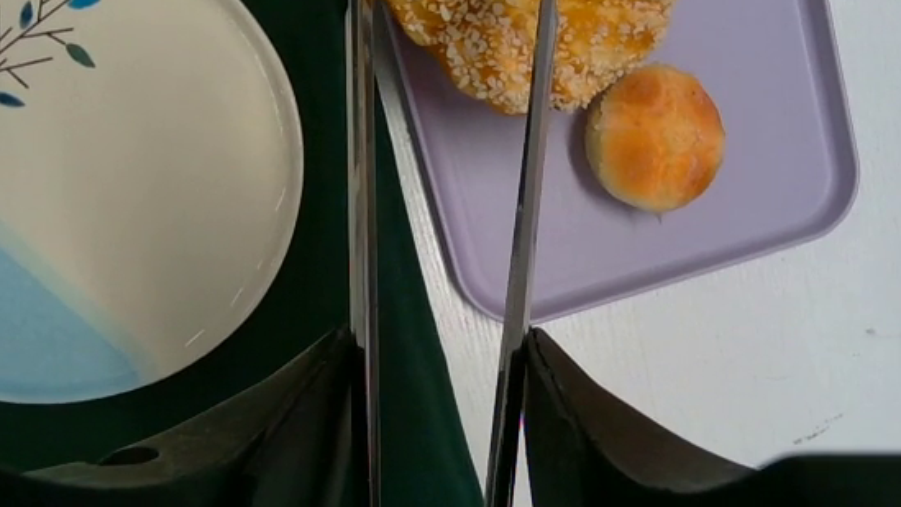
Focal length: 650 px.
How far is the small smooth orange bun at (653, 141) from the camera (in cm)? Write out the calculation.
Real size: about 6.3 cm
Endpoints: (598, 178), (713, 102)
Size in pixels = sqrt((713 - 598)^2 + (178 - 102)^2) = 138 px
Distance = focal length * real size / size in pixels = 650 * 6.3 / 138 = 29.7 cm
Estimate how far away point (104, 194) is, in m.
0.276
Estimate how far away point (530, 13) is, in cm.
22.4
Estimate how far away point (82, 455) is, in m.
0.287
